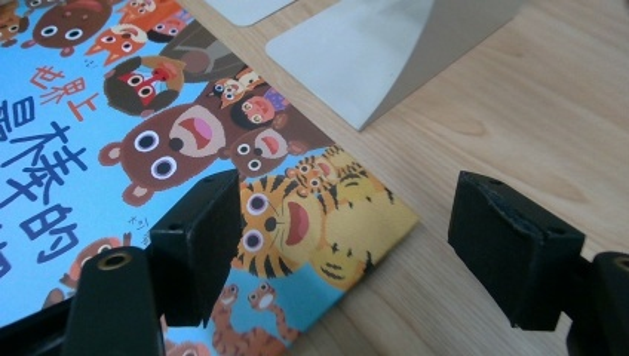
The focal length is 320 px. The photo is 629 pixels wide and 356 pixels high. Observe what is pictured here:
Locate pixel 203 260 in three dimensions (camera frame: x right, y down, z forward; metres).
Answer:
(-0.024, 0.018, 0.071)

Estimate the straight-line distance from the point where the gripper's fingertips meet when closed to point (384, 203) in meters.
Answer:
0.031

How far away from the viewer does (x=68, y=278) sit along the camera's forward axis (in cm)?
11.7

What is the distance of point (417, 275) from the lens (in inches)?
5.17

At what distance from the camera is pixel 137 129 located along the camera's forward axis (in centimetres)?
14.9

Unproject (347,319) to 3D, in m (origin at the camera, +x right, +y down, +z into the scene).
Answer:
(0.013, 0.055, 0.124)

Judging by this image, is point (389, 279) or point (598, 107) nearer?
point (389, 279)

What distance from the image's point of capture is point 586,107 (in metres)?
0.169

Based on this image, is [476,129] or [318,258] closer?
[318,258]

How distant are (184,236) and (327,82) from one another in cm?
13.6

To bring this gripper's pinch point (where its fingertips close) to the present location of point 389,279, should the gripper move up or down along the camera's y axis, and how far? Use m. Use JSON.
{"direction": "down", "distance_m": 0.035}

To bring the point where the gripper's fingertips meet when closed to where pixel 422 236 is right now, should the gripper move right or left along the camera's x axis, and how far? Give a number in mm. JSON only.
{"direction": "right", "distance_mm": 38}

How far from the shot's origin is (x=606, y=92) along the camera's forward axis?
0.569 feet

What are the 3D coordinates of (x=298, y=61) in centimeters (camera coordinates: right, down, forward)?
(-0.9, -6.7, 18.7)

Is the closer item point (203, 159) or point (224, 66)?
point (203, 159)

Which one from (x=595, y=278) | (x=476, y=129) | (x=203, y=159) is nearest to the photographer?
(x=595, y=278)

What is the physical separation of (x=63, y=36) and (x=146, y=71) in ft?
0.213

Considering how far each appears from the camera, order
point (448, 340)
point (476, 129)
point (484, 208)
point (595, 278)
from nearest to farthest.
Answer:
point (595, 278) < point (484, 208) < point (448, 340) < point (476, 129)

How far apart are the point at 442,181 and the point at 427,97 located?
0.169 feet

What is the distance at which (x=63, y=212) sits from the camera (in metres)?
0.129

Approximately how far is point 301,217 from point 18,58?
0.603 ft

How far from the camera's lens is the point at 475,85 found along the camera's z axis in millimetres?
178

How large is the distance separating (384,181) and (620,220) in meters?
0.102

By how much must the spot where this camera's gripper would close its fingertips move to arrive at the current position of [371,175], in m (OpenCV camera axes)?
(0.016, -0.007, 0.027)

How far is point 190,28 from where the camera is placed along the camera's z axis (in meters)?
0.186

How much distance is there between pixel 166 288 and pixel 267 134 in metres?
0.091

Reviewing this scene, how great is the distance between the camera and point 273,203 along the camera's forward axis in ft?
0.434
